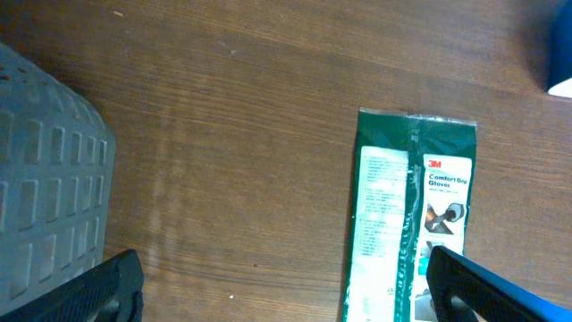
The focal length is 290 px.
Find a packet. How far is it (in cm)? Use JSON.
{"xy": [416, 148], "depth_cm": 32.7}
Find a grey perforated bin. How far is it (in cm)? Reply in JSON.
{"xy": [56, 135], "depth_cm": 19.8}
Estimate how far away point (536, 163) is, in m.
0.35
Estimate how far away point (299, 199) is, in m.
0.32
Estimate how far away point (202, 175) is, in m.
0.31
